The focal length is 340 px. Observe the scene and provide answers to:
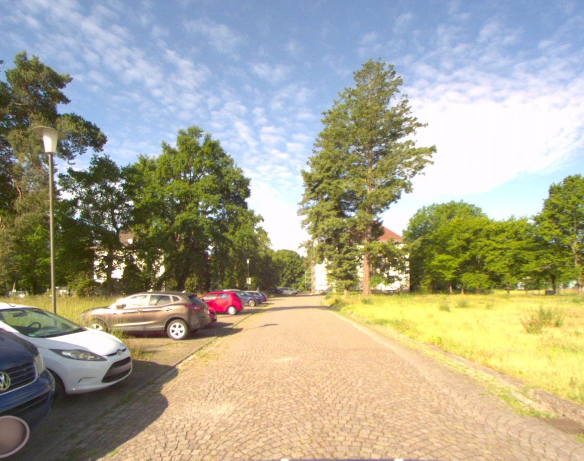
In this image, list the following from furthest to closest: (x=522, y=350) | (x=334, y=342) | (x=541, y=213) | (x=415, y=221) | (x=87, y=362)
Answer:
(x=415, y=221) → (x=541, y=213) → (x=334, y=342) → (x=522, y=350) → (x=87, y=362)

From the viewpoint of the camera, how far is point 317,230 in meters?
44.6

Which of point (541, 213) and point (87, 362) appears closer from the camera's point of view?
point (87, 362)

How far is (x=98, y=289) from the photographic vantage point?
4673 centimetres

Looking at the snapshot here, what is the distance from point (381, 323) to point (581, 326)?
22.9 ft

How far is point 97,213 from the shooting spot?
4091 centimetres

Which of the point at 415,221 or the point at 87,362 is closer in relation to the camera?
the point at 87,362

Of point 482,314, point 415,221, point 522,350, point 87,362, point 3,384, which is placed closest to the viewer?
point 3,384

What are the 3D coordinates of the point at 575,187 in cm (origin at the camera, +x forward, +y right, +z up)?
(3163, 2508, 360)

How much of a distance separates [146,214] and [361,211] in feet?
82.3

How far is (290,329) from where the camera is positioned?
13273 mm

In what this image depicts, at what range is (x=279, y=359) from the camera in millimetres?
7737

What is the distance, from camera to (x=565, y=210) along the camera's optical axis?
32.3 metres

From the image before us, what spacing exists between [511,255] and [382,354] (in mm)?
39279

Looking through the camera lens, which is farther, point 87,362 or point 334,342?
point 334,342

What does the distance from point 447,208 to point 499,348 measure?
203 ft

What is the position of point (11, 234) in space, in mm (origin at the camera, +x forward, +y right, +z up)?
(25670, -21418, -353)

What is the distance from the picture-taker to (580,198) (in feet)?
102

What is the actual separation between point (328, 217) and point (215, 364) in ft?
122

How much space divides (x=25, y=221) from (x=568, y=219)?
44.7 m

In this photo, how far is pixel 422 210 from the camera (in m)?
69.9

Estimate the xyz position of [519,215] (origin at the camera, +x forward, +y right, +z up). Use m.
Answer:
(42.94, 27.86, 1.53)

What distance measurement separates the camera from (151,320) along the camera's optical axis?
1042cm
